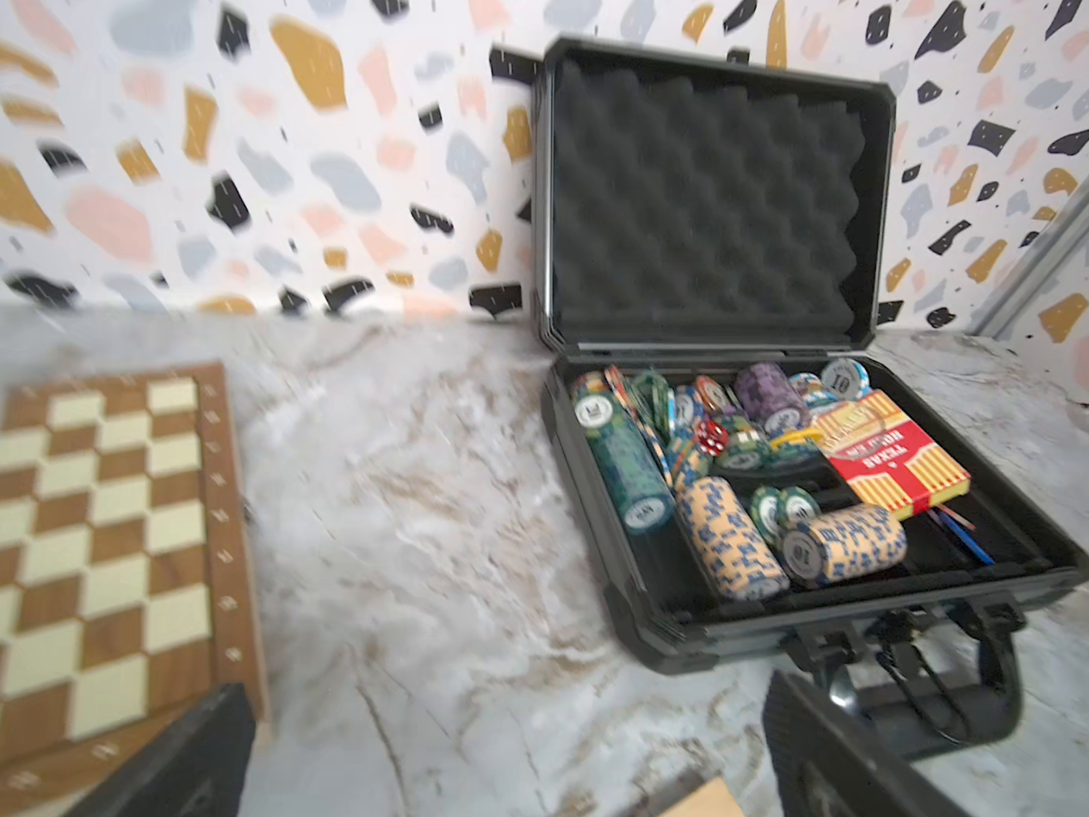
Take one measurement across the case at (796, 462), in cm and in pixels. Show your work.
Real size ≈ 46.0 cm
Edges: (620, 46), (922, 756)
Size in the image = √((922 − 620)² + (756 − 46)²) = 772 px
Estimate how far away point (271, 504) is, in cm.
32.8
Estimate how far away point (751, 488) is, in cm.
38.2
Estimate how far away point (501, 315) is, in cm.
55.0
